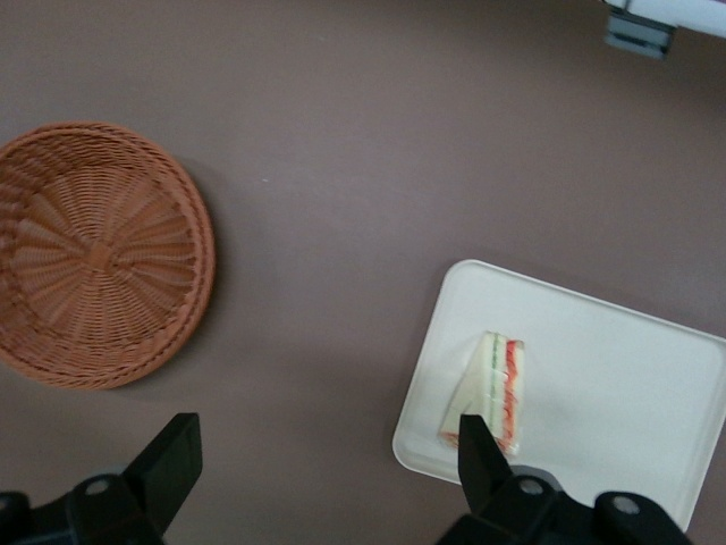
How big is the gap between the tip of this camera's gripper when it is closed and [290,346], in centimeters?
37.8

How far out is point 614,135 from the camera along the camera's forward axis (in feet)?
1.721

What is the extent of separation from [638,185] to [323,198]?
378mm

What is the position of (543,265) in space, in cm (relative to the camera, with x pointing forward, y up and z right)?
(52.9, 1.6, 21.4)

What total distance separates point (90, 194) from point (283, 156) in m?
0.230

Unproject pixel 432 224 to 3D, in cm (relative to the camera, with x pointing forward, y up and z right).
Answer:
(52.8, 6.5, 8.0)

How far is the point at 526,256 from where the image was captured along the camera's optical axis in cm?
52.8

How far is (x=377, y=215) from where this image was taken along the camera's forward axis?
0.528 m

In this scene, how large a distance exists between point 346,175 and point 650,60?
38.8cm

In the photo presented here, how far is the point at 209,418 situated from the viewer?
534 mm

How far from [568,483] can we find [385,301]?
317 mm

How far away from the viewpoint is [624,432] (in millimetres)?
534

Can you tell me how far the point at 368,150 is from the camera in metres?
0.525

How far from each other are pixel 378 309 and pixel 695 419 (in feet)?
1.343

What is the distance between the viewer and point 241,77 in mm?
523

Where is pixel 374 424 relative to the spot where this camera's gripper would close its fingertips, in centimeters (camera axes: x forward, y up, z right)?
(37.1, -12.5, 2.3)

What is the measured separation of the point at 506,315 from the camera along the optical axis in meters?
0.529

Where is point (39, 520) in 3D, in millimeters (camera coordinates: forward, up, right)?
(100, -55, -74)

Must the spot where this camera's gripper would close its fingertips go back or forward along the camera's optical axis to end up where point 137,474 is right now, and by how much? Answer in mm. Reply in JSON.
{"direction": "back", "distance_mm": 51}

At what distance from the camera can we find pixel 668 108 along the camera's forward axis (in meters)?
0.523

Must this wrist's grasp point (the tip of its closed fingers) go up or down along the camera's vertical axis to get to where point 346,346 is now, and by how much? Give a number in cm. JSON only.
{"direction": "down", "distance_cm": 3.0}

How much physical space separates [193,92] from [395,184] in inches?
10.45
